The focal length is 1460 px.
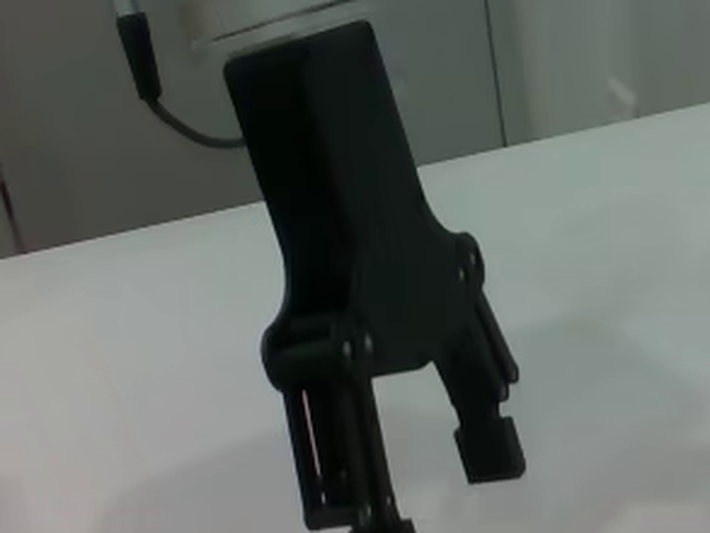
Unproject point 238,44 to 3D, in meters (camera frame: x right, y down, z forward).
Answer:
(-0.029, -0.055, 0.368)

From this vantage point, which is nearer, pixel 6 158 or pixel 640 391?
pixel 640 391

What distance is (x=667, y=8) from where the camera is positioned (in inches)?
51.10

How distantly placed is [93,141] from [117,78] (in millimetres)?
90

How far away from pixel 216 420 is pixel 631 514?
18.3 cm

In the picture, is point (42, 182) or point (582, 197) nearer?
point (582, 197)

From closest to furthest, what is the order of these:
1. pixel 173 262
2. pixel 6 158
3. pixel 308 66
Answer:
pixel 308 66 < pixel 173 262 < pixel 6 158

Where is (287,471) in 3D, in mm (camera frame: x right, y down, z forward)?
(-25, 78, 578)

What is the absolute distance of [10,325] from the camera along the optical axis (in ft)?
2.368

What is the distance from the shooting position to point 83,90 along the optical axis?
187.5 centimetres

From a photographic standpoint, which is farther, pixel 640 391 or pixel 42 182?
pixel 42 182

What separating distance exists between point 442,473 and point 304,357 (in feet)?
0.651

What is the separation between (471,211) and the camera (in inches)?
30.17

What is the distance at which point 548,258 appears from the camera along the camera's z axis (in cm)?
70.9

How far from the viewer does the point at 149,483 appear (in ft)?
1.920

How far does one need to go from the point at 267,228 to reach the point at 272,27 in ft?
1.370

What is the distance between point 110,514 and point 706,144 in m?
0.406

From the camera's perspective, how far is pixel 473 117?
6.531ft

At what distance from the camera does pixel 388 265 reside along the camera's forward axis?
382 millimetres

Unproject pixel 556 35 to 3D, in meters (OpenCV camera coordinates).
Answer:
(0.233, -0.269, 1.681)

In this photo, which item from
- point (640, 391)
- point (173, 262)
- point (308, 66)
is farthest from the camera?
point (173, 262)

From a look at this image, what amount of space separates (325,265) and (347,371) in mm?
28

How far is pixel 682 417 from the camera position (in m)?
0.571
